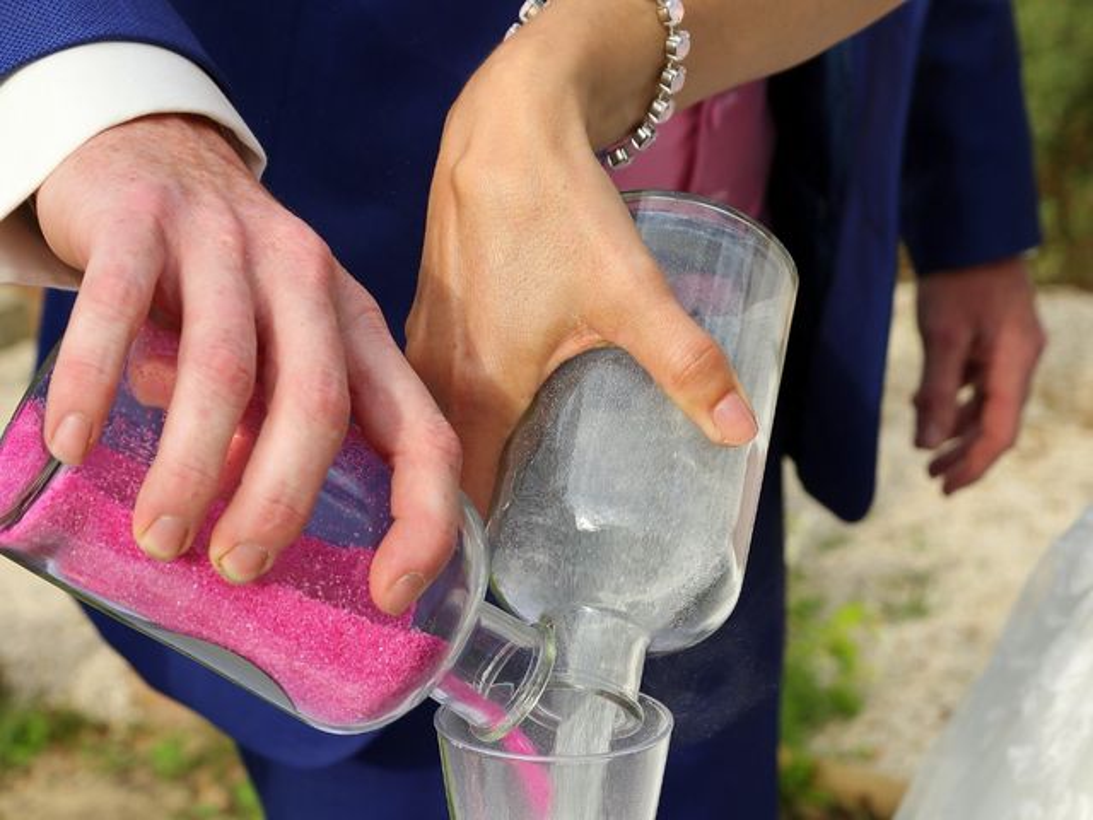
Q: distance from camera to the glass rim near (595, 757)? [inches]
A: about 26.3 inches
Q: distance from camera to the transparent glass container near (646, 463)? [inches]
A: about 28.3 inches
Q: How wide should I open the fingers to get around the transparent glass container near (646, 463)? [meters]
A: about 0.071 meters
